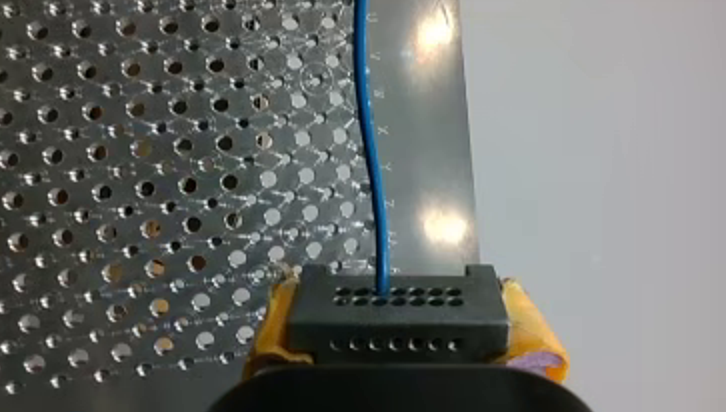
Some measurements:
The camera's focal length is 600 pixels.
1. In this picture, how far from the camera is the spot at (529, 91)?
A: 21 centimetres B: 36 centimetres
B
2. Depth reading at the spot at (507, 145)?
A: 76 centimetres B: 36 centimetres
B
3. If I'm looking through this camera, how far away is the spot at (697, 31)?
A: 145 centimetres B: 38 centimetres C: 20 centimetres D: 74 centimetres
B
